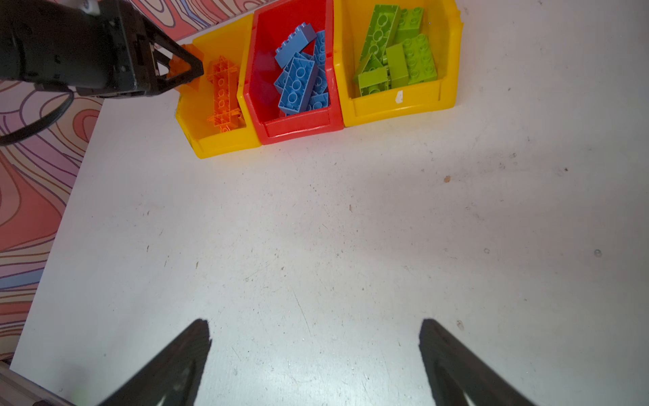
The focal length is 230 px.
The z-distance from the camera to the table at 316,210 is 0.296 metres.
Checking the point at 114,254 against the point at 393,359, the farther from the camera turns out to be the point at 114,254.
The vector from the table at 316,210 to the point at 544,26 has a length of 0.324 metres.
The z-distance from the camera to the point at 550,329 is 0.189 metres.
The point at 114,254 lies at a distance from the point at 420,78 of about 0.571 metres.
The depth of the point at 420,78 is 0.267 metres.
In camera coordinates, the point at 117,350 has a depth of 0.359 metres.
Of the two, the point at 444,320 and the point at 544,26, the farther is the point at 544,26.
